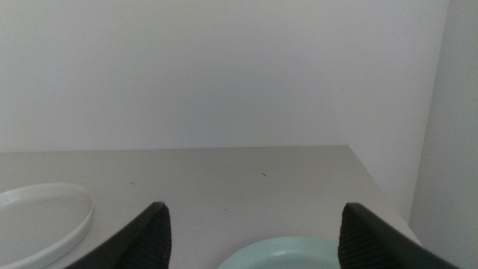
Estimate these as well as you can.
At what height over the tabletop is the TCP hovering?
19.6 centimeters
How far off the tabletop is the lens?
26.8 centimeters
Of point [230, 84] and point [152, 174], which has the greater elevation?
point [230, 84]
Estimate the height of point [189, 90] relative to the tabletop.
11.3 centimeters
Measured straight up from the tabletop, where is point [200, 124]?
4.6 centimeters
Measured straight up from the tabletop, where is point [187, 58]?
17.2 centimeters
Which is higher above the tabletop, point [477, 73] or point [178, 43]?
point [178, 43]
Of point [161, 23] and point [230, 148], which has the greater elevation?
point [161, 23]
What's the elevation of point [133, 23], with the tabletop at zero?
23.4 centimeters
